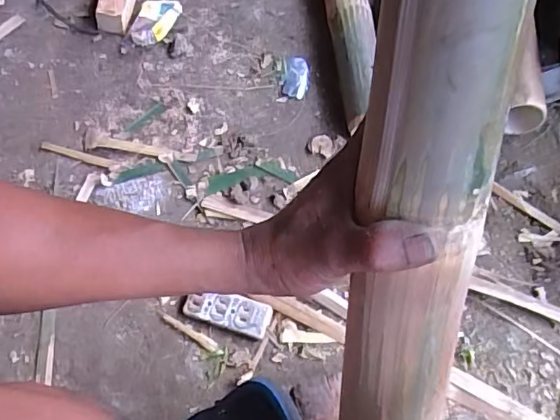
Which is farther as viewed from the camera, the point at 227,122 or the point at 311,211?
the point at 227,122

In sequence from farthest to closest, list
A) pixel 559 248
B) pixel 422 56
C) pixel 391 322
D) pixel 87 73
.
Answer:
pixel 87 73 > pixel 559 248 > pixel 391 322 > pixel 422 56

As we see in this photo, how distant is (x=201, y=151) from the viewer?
79.4 cm

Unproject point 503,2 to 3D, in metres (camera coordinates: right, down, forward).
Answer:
(0.093, -0.087, 0.229)

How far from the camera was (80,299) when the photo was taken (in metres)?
0.309

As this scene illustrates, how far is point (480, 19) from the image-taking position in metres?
0.232

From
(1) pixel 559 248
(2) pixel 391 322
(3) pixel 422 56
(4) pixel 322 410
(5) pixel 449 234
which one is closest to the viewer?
(3) pixel 422 56

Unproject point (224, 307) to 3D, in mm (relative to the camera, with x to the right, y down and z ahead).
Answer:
(-69, 120, 657)

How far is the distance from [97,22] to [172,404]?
63.4 centimetres

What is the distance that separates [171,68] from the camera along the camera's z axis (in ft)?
2.858

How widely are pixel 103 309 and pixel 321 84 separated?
1.591ft

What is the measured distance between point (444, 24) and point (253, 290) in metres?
0.179

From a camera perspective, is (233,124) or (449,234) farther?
(233,124)

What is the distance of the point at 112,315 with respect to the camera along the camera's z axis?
0.655 metres

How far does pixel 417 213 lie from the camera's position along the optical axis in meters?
0.271

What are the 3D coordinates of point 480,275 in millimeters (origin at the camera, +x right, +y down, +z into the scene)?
(258, 84, 704)

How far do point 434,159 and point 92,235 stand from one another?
18.7 centimetres

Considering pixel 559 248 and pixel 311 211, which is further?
pixel 559 248

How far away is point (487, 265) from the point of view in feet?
2.363

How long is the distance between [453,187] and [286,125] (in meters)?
0.576

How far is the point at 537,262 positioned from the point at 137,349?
0.534 m

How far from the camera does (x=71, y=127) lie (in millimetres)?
799

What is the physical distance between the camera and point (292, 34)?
927 millimetres
